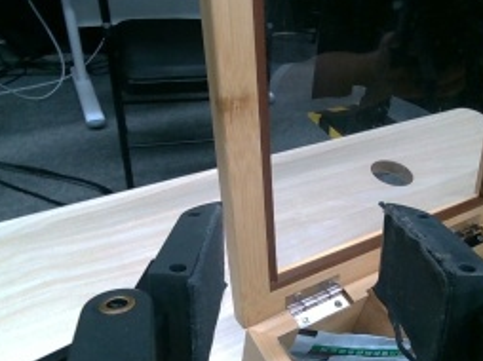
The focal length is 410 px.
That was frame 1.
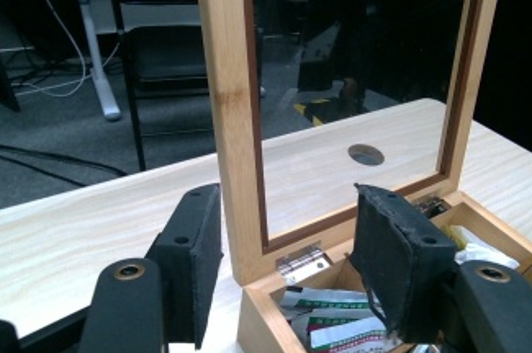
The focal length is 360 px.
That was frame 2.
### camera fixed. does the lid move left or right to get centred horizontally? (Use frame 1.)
Left

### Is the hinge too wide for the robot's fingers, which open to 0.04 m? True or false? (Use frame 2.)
False

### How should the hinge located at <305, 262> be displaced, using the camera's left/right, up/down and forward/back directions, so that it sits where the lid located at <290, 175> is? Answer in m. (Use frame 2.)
Left 0.012 m / up 0.059 m / back 0.018 m

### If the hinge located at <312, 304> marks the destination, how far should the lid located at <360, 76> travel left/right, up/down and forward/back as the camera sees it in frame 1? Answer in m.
Left 0.022 m / down 0.124 m / forward 0.024 m

